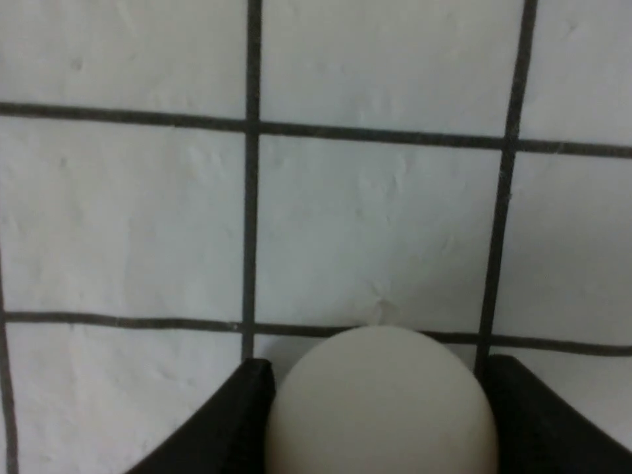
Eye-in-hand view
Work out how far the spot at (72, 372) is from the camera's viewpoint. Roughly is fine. 14 cm or so.
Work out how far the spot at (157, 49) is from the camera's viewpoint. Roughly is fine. 12 cm or so.
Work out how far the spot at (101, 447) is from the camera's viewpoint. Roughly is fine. 14 cm or so.
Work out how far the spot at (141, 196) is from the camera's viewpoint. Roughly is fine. 13 cm or so.
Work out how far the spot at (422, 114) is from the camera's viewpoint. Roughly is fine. 12 cm or so.
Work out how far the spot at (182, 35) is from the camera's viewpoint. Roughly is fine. 12 cm or so.
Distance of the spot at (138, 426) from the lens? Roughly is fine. I'd say 14 cm.
